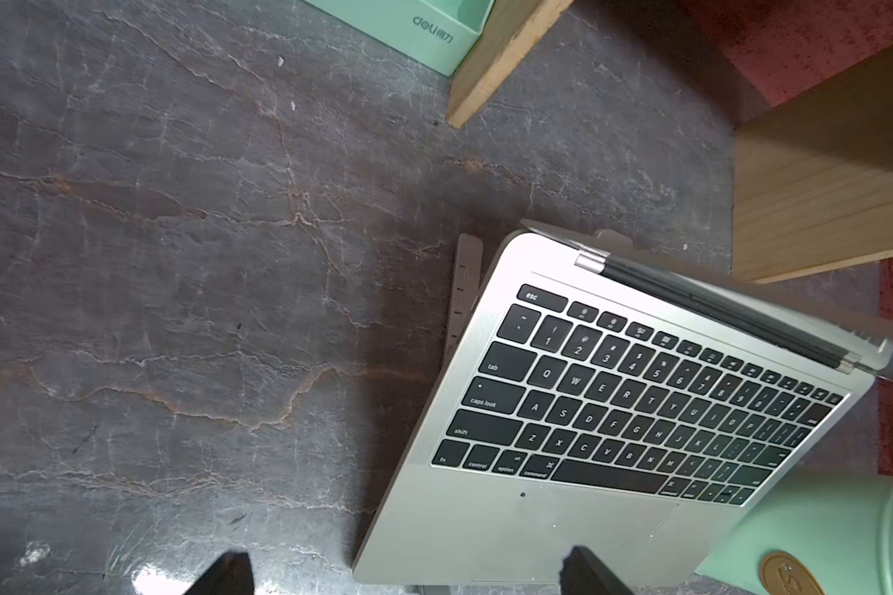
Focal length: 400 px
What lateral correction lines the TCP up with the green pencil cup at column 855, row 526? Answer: 29.3 cm right
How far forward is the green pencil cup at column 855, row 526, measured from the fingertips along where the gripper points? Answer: Approx. 11.8 cm
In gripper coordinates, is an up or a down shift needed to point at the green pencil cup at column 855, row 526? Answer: Down
